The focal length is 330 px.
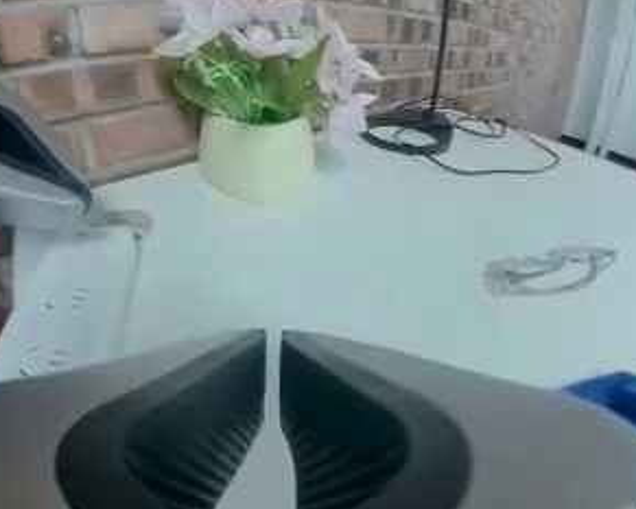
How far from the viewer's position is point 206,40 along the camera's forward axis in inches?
8.45

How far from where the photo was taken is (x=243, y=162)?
0.287 m

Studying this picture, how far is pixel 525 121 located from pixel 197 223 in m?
1.807

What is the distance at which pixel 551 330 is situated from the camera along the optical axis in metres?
0.214

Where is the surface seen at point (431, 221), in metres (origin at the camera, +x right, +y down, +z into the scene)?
(0.109, -0.028, 0.312)

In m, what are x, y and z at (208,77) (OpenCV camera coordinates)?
(-0.092, -0.147, 0.238)

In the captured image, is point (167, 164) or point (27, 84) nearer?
point (27, 84)

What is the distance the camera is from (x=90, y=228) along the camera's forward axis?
0.250 m

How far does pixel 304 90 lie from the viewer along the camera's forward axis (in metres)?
0.253

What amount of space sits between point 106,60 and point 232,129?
150mm

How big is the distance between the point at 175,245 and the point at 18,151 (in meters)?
0.135

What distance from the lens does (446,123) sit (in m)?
0.509

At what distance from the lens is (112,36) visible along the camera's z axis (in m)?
0.228

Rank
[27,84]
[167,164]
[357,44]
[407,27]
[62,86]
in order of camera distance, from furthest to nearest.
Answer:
[407,27], [357,44], [167,164], [62,86], [27,84]

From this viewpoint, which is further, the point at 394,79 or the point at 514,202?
the point at 394,79

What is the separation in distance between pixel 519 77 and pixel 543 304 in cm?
135.5

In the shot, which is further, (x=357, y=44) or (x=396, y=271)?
(x=357, y=44)

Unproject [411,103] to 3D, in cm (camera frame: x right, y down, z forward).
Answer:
(20.2, -30.2, 62.2)

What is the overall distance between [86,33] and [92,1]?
0.106ft

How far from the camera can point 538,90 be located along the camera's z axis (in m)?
1.493

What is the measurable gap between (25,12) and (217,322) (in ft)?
1.006

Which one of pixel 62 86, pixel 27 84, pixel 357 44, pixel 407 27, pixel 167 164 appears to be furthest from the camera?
pixel 407 27

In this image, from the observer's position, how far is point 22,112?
14.0 cm
